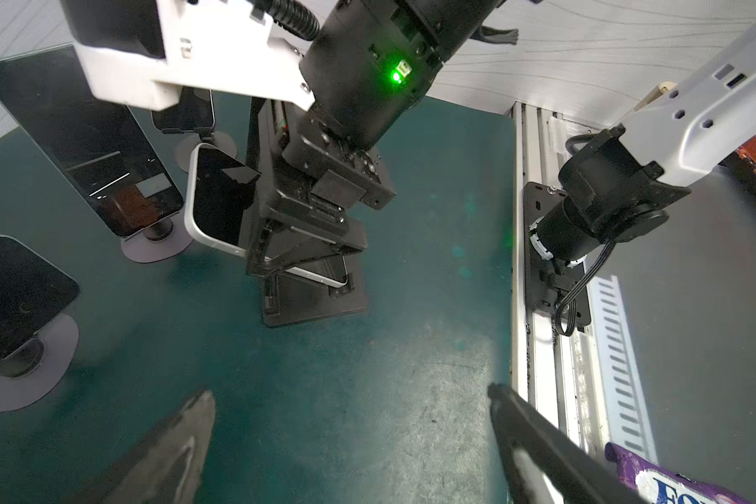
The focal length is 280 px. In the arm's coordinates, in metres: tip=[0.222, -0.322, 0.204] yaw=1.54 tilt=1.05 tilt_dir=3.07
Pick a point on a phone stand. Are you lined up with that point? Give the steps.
Phone stand: pixel (30, 373)
Where the gripper would land, going straight down: (332, 427)
Error right in the picture ≈ -0.279 m
Error up in the picture ≈ 0.039 m
Picture right, in the arm's axes = (cos(yaw), sin(yaw)) = (cos(1.54), sin(1.54)) = (0.031, 1.000)
Picture up, in the arm's axes = (-sin(yaw), cos(yaw)) = (-1.000, 0.031)
Move = error right × picture right + error up × picture up = -0.279 × (0.031, 1.000) + 0.039 × (-1.000, 0.031) = (-0.048, -0.278) m
Goal = tip + move = (0.222, -0.322) + (-0.048, -0.278) = (0.174, -0.600) m
Length of the move = √((-0.048)² + (-0.278)²) = 0.282 m
Lined up (within 0.02 m)? 0.282 ≥ 0.02, so no
